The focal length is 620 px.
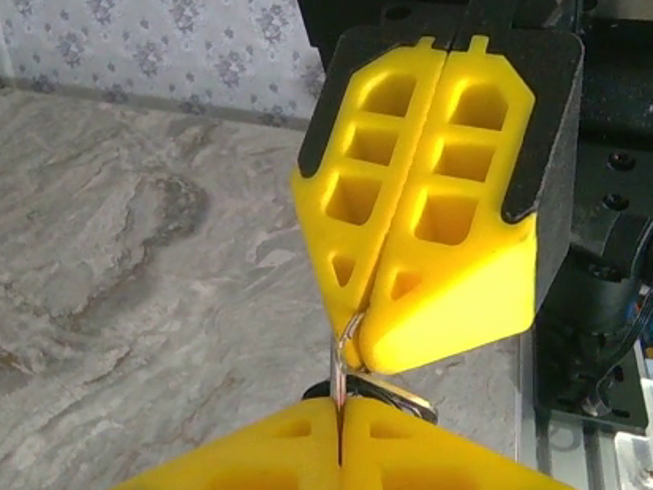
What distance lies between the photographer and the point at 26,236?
544mm

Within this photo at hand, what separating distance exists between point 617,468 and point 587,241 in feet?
0.46

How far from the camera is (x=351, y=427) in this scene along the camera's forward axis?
0.08m

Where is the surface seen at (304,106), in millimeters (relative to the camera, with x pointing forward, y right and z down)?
(794, -29, -179)

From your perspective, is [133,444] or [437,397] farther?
[437,397]

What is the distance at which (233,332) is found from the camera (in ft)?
1.52

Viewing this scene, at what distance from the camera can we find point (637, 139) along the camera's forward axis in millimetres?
149

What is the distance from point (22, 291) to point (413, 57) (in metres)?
0.45

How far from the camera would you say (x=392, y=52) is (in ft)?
0.42

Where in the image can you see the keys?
(396, 397)

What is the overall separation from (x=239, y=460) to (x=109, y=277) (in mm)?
462

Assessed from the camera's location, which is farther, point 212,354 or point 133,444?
point 212,354

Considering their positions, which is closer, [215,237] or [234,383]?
[234,383]

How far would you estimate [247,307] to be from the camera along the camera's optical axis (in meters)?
0.48

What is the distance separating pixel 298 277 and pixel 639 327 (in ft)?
0.84

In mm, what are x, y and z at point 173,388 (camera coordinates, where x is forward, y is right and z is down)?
(420, -102, 95)

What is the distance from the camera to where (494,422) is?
0.41 metres

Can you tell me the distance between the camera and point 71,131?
70.0 centimetres
